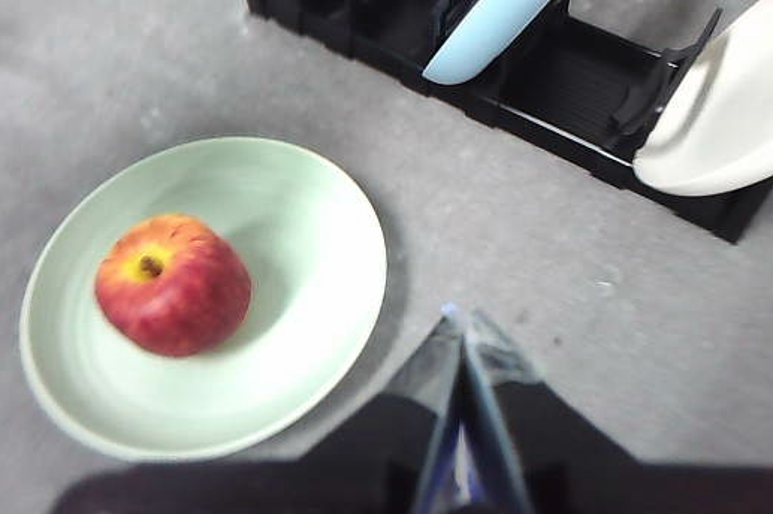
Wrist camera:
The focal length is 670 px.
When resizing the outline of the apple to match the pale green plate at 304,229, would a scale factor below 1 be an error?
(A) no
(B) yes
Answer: B
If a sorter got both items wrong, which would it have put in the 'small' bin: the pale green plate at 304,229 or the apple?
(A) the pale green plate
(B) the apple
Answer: A
